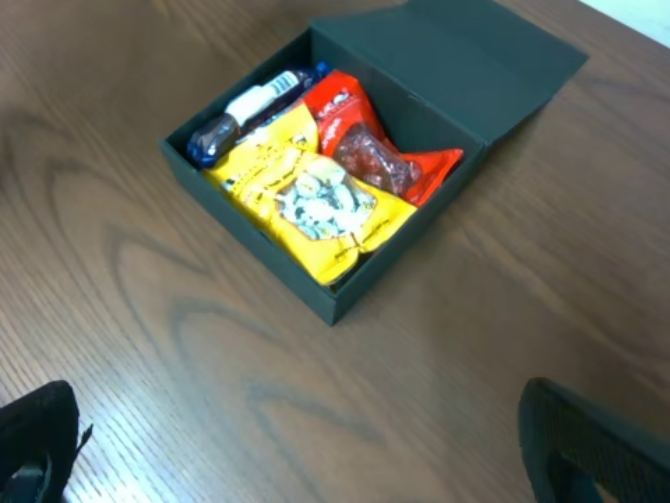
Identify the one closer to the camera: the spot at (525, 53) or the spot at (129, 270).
The spot at (129, 270)
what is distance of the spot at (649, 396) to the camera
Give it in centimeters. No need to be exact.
38 centimetres
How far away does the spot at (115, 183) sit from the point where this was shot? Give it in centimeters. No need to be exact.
43 centimetres
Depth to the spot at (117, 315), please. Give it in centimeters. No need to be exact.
38 centimetres
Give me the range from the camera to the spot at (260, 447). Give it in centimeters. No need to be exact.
35 centimetres
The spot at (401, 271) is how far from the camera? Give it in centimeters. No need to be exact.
41 centimetres
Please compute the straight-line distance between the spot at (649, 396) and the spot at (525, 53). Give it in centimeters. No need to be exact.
36 centimetres
